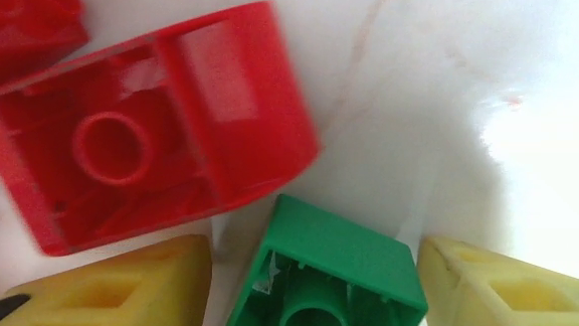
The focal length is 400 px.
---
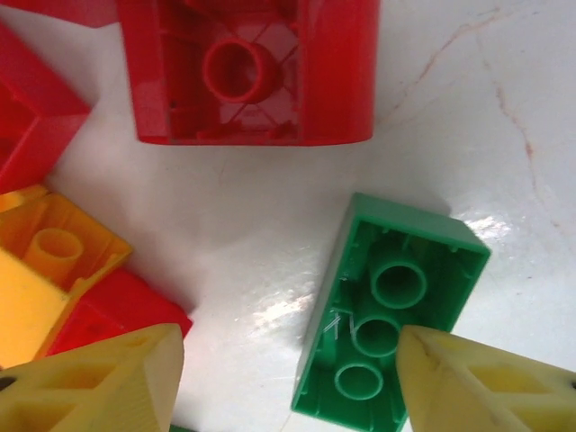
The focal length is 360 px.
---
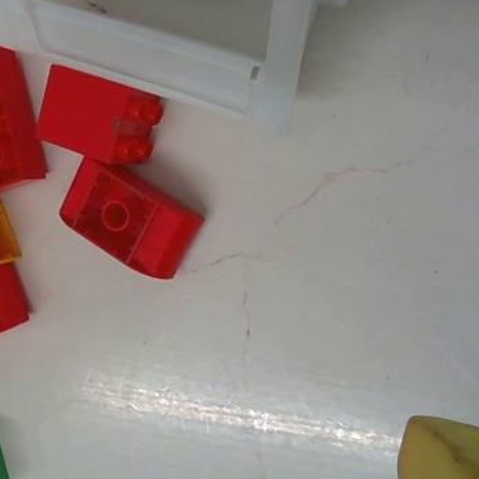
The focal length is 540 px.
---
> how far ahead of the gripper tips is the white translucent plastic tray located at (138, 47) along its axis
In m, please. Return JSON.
{"result_m": 0.140}
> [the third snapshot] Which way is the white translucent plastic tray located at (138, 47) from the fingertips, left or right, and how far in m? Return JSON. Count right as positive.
{"right_m": -0.012}
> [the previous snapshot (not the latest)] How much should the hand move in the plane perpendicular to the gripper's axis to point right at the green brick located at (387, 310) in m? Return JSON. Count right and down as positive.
{"right_m": 0.025, "down_m": -0.009}
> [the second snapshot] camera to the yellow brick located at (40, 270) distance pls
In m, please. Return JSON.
{"result_m": 0.096}
